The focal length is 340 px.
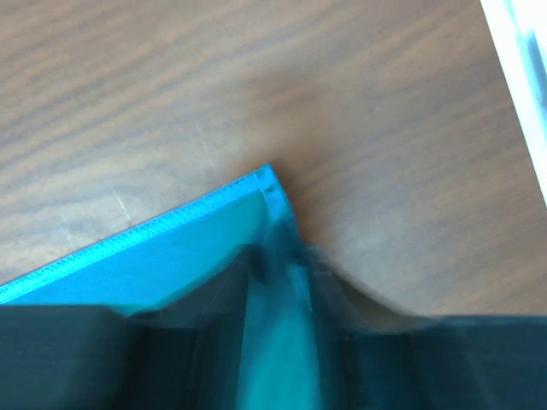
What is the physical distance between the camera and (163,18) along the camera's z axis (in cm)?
13.4

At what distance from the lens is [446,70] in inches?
5.40

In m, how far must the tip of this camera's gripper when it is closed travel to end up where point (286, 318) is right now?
0.034

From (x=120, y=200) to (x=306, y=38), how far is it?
0.349ft

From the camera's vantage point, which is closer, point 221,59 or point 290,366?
point 221,59

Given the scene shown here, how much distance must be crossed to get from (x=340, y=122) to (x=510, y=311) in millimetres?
124

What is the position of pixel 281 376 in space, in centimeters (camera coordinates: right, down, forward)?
(0.1, 8.1, 16.4)

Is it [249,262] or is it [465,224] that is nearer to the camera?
[249,262]

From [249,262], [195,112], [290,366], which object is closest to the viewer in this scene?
[249,262]

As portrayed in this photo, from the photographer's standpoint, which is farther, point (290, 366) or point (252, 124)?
point (290, 366)

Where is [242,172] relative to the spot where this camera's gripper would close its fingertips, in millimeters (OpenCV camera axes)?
(-15, -34, -2)

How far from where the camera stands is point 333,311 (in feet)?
0.253

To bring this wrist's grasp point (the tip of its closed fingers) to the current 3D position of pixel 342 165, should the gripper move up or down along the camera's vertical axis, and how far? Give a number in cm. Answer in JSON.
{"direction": "up", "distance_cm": 3.8}

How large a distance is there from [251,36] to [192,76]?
2.9cm

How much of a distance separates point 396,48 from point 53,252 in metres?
0.178

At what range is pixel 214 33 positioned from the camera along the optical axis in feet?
0.443

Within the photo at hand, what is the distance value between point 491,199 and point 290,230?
9.1 centimetres

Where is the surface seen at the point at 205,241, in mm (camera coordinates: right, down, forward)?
(-34, 14, 151)

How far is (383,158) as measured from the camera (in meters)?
0.146

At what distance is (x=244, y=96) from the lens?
140 mm

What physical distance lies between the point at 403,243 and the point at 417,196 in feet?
0.075

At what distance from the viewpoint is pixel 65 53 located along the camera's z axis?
0.137 metres

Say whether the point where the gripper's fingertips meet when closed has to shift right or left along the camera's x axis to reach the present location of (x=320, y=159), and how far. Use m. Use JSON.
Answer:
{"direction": "right", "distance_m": 0.019}

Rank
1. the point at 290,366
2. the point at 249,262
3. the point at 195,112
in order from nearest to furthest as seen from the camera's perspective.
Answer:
the point at 249,262 → the point at 195,112 → the point at 290,366

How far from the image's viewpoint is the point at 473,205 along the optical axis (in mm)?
150

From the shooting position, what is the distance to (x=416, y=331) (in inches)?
1.34

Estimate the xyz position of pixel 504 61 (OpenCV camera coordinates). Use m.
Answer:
(0.092, -0.061, 0.136)
